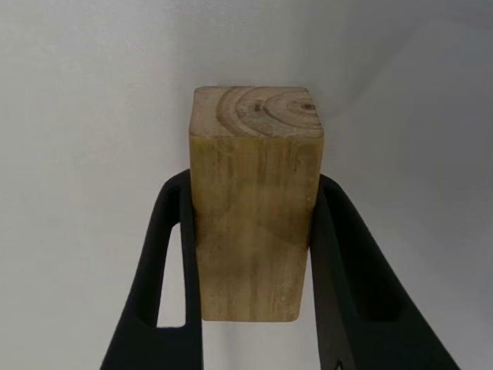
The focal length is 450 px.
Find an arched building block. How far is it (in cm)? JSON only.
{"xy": [256, 205], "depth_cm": 10.7}
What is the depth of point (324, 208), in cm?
10.3
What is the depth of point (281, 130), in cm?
9.9
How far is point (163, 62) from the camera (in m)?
0.129
